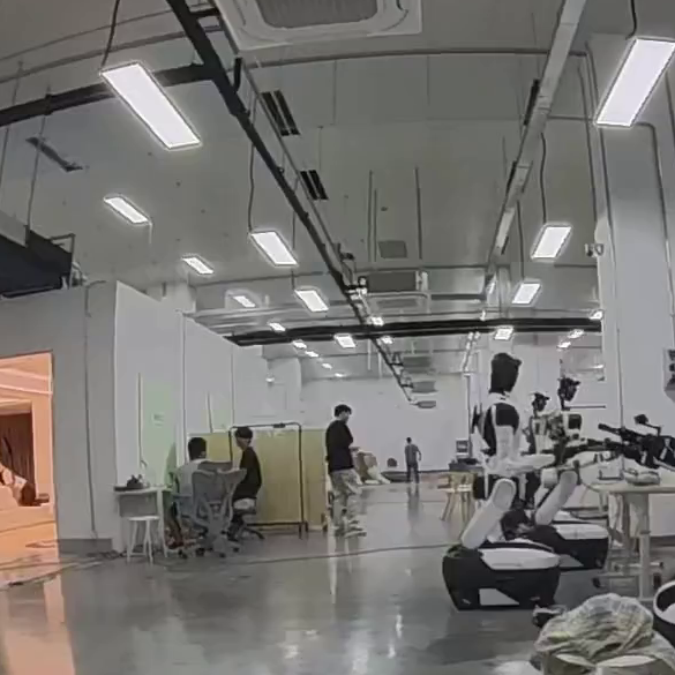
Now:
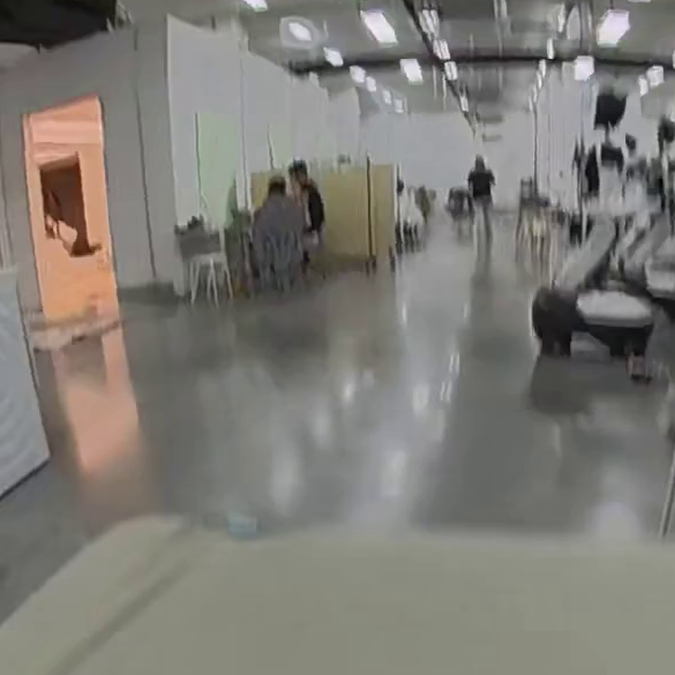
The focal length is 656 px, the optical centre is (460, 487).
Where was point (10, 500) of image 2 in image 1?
out of view
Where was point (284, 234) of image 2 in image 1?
[217, 496]
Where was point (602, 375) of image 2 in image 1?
[512, 624]
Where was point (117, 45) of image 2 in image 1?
[70, 304]
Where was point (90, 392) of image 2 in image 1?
[28, 635]
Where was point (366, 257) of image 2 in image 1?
[298, 521]
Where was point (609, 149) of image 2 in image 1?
[504, 409]
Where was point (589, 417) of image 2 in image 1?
[493, 664]
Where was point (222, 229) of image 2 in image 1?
[160, 489]
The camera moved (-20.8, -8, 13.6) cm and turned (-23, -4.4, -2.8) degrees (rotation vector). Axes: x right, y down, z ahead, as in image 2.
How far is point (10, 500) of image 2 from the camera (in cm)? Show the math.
Match in image 1: out of view, so can't triangulate
Depth by eye ≈ 221.9 cm
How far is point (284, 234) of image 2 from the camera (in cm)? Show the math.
Match in image 1: (217, 496)
Lens distortion: too large to triangulate
Depth by eye ≈ 639.2 cm
